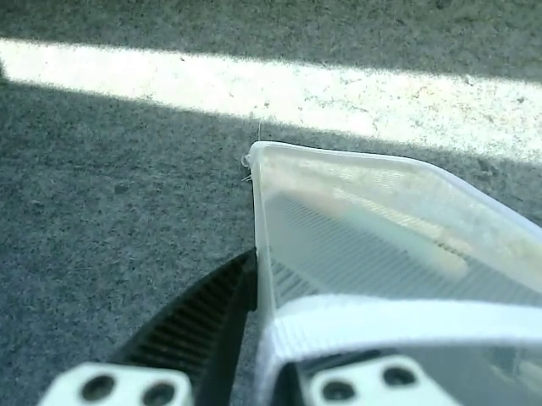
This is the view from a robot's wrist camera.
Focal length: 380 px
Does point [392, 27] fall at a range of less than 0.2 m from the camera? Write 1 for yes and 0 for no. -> 0
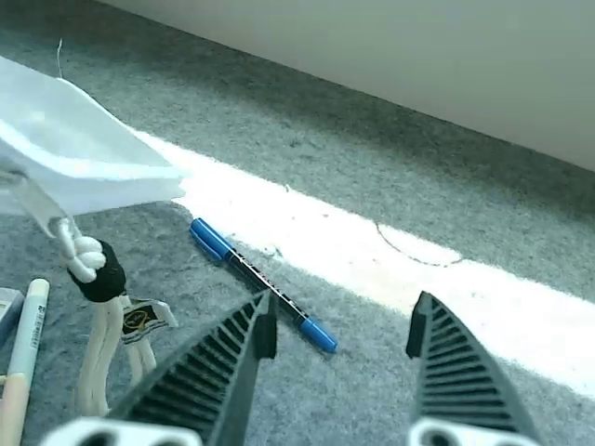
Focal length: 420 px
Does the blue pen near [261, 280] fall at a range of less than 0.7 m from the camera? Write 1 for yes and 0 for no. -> 1
